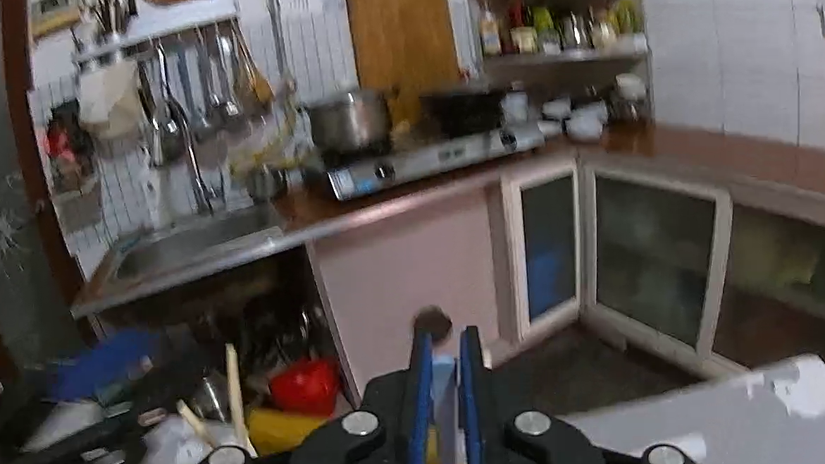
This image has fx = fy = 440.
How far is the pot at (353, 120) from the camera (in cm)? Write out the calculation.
Real span ≈ 23.8 cm
Edge pixels: (311, 134), (388, 110)
Span in the image = √((388 − 311)² + (134 − 110)²) = 81 px
Depth = focal length × real span / span in the image = 440 × 23.8 / 81 = 129.3 cm
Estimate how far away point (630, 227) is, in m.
1.322
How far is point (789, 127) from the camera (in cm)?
115.6
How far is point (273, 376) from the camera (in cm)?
127.8
